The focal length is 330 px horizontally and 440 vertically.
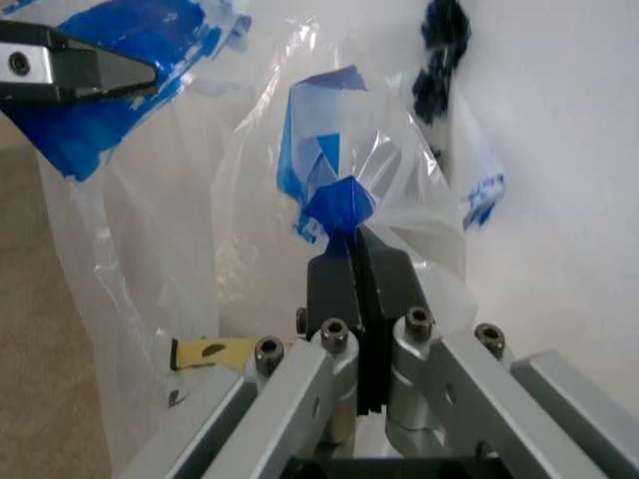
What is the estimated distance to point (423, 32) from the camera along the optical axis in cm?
36.5

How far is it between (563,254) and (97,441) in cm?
84.9

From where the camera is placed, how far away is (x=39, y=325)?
83.8cm

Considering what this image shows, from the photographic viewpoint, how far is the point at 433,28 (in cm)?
35.7

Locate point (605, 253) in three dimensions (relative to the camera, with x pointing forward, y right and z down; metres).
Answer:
(0.370, 0.337, 0.011)

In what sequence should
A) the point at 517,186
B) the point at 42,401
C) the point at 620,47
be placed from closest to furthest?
the point at 620,47 < the point at 517,186 < the point at 42,401

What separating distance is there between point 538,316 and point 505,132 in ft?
0.63

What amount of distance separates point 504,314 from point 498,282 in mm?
39

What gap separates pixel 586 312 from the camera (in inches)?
15.65

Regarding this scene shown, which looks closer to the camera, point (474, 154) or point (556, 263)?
point (474, 154)

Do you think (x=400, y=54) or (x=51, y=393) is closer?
(x=400, y=54)

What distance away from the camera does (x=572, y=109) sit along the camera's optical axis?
0.35 meters

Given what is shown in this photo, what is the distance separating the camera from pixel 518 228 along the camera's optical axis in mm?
407

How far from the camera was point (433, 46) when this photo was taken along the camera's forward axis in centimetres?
36.3

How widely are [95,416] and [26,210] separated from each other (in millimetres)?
875

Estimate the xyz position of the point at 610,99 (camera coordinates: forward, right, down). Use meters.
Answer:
(0.328, 0.304, -0.110)

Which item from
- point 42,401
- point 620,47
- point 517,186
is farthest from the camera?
point 42,401

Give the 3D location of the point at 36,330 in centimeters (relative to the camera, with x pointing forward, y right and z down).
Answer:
(82.7, -72.2, 17.4)

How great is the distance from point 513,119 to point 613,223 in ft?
0.46

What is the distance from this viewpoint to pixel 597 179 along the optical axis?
35.3cm

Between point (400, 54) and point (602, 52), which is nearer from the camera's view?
point (602, 52)

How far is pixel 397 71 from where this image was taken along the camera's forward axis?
1.391 ft

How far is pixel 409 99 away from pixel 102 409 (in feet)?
2.45
